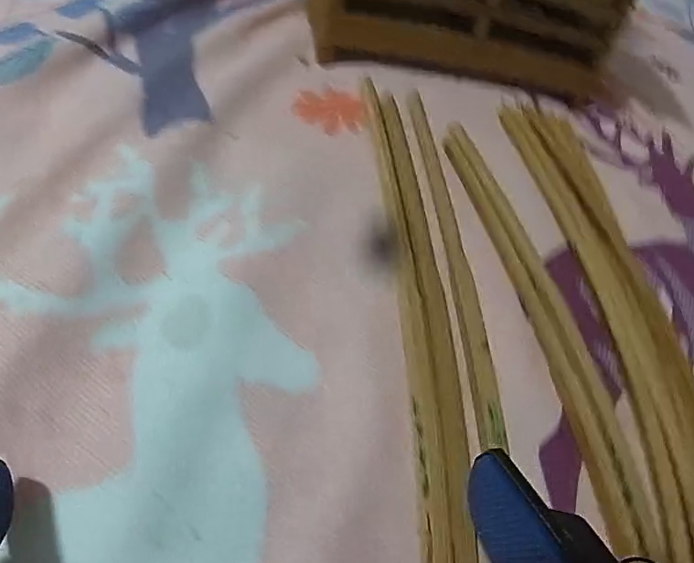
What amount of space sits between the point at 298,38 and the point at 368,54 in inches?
1.24

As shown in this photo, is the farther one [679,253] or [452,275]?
[679,253]

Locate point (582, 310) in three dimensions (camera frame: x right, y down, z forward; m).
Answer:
(0.080, 0.009, 0.178)

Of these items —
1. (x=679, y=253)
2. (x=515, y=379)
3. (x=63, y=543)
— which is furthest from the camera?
(x=679, y=253)

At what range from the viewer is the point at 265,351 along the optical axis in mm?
139

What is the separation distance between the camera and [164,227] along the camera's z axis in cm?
15.3

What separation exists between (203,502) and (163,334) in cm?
4.4

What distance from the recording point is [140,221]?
0.500 feet

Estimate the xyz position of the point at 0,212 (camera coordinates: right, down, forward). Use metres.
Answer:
(-0.100, -0.021, 0.142)

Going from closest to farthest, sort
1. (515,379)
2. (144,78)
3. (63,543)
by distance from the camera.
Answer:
1. (63,543)
2. (515,379)
3. (144,78)

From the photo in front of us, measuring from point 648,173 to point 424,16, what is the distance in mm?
129

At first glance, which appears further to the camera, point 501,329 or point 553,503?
point 501,329

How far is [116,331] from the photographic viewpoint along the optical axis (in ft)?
0.431

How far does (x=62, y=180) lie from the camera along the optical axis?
154 millimetres

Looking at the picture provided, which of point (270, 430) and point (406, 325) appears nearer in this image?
point (270, 430)

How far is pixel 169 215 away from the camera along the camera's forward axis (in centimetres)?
15.6

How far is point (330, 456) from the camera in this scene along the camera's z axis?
0.128m

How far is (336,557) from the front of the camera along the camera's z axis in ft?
0.374

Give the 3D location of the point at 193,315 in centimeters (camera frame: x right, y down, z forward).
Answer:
(-3.9, 0.9, 14.0)

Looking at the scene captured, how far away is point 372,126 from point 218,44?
0.075m

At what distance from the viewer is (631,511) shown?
136 millimetres

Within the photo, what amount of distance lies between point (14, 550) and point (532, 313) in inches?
6.07

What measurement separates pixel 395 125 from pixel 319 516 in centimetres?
14.6
